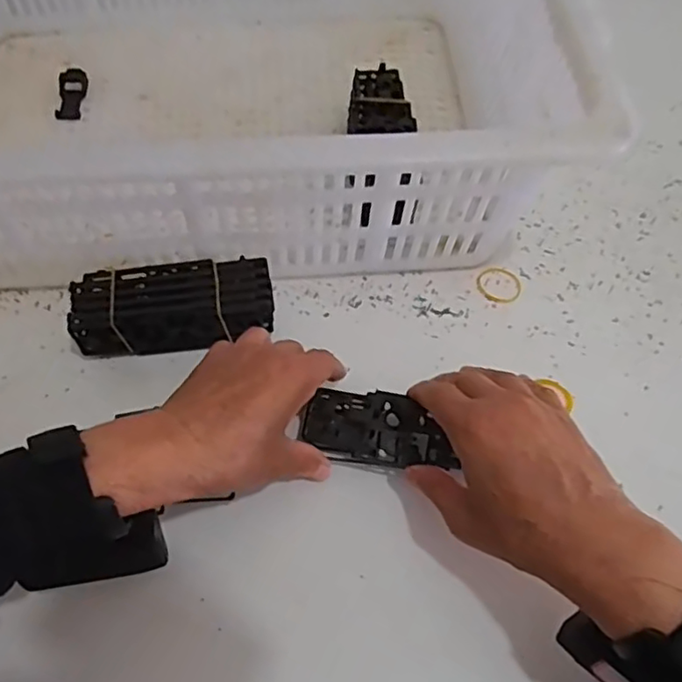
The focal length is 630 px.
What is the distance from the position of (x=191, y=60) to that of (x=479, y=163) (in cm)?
33.5

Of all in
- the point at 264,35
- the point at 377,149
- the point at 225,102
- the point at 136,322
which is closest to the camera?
the point at 377,149

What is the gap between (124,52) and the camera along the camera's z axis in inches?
23.80

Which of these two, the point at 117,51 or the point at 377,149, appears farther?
the point at 117,51

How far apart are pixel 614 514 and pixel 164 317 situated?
28.7 centimetres

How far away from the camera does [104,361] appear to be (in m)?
0.427

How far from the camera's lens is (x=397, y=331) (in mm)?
453

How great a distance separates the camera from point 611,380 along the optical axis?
433mm

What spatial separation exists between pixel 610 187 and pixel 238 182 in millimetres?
317

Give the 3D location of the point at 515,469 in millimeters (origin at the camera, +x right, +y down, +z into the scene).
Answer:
(81, 63, 292)

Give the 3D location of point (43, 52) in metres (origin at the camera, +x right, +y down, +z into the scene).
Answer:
(-0.271, -0.252, 0.600)

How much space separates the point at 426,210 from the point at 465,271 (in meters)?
0.083

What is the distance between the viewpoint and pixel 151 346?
1.379ft

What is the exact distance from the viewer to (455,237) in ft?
1.453

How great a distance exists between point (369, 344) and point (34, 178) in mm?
228

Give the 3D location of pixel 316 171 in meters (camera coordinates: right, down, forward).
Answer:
(-0.016, -0.090, 0.370)

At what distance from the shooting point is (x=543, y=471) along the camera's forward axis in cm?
28.9

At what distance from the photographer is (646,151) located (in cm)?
55.7

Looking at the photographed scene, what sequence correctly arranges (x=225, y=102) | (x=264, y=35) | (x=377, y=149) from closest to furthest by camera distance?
(x=377, y=149)
(x=225, y=102)
(x=264, y=35)

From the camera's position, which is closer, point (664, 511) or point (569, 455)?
point (569, 455)

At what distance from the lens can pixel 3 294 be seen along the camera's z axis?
45.7 centimetres

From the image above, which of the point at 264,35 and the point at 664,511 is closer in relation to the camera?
the point at 664,511

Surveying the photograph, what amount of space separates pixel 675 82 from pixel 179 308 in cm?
48.2
